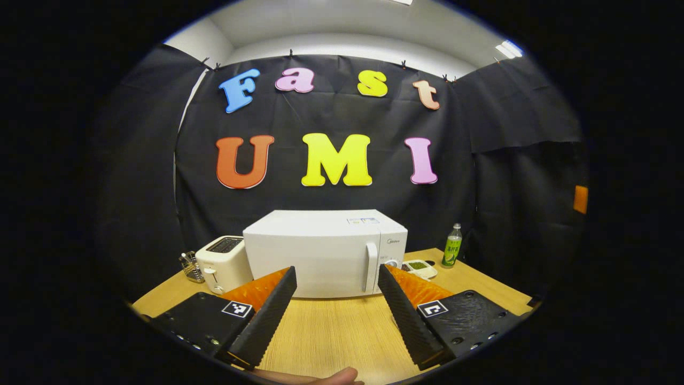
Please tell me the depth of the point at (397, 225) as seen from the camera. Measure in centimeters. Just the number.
41.4

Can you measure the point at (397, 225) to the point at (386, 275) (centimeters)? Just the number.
31.3

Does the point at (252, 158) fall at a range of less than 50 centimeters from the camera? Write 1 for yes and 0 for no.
0

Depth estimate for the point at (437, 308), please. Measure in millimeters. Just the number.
59

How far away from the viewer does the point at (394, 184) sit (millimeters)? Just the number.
817

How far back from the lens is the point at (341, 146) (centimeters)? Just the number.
78.5

